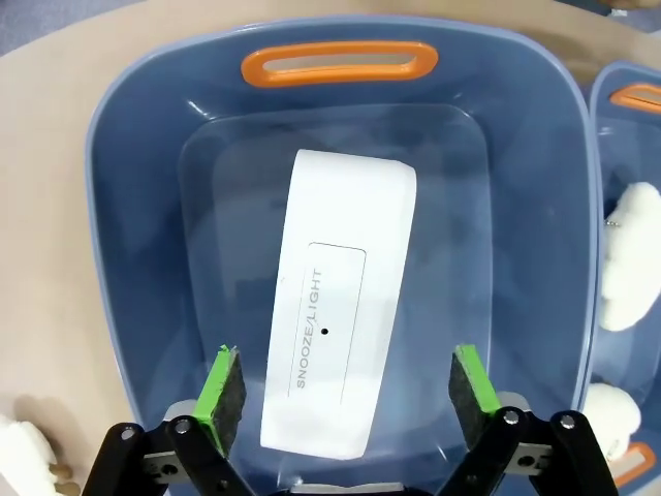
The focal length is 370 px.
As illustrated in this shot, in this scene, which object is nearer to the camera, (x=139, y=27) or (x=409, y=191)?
(x=409, y=191)

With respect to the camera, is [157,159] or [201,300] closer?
[157,159]

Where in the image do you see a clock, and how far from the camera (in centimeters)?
(336, 310), 14.2 centimeters

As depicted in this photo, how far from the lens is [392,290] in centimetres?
14.3

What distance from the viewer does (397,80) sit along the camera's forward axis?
169 millimetres

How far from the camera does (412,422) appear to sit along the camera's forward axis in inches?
9.27

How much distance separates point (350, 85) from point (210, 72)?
7.1 cm

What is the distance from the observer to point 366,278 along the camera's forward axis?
0.462 ft

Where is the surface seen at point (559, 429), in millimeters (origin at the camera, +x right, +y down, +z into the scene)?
(64, 49, 83)

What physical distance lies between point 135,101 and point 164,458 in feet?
0.424

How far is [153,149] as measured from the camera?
0.165 meters

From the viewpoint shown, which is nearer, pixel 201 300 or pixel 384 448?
pixel 201 300

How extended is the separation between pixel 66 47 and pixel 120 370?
0.759ft

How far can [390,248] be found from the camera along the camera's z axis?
0.140 metres

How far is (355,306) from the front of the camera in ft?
0.465

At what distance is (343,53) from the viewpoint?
0.456 ft

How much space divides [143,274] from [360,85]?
13.9 centimetres

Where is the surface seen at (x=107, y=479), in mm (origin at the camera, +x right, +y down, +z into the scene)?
(-54, 55, 68)
